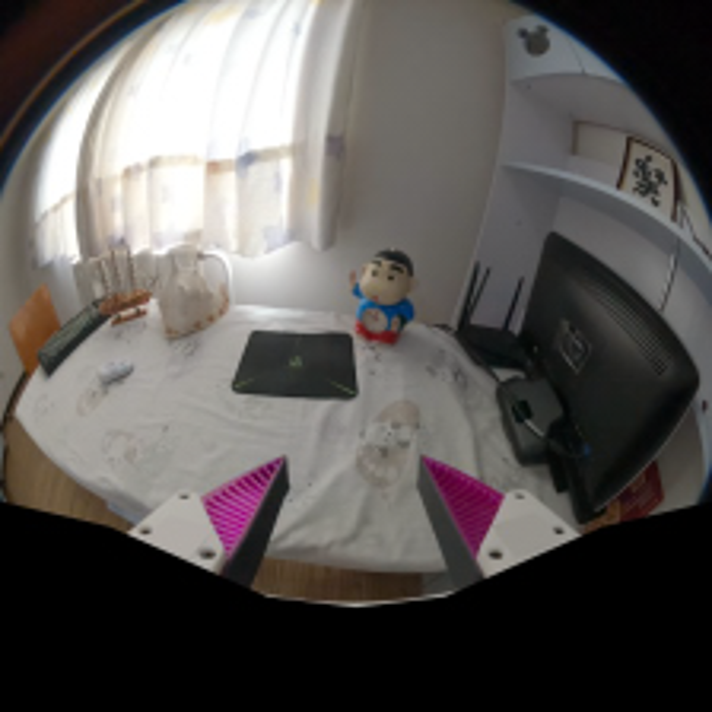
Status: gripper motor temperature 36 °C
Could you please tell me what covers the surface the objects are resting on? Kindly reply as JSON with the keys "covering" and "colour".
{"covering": "tablecloth", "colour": "white"}

Is the black router seen at [494, 344] farther from the camera than the white cloth-covered table seen at [192, 446], or is it the other way around?
the black router

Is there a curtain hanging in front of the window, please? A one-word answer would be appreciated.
Yes

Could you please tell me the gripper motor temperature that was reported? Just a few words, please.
It is 36 °C.

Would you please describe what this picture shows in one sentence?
A gripper with pink-lined fingers faces a table with a white cloth, holding a closed dark laptop, a cartoon figure in blue and red, a white pitcher-shaped item and a black monitor, beside a curtained window and white shelves.

